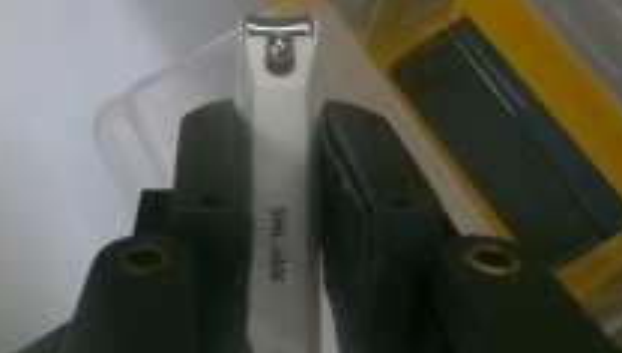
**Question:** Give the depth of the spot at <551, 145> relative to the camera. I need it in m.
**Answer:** 0.27 meters

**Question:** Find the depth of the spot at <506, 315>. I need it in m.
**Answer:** 0.07 meters

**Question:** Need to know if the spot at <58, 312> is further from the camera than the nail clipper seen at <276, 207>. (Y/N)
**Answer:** Y

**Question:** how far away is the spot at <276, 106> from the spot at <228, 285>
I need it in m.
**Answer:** 0.02 meters

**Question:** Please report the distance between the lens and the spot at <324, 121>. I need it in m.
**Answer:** 0.09 meters

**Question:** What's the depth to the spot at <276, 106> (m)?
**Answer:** 0.08 meters

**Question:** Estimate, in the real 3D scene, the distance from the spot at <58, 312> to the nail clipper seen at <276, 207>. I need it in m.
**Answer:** 0.20 meters

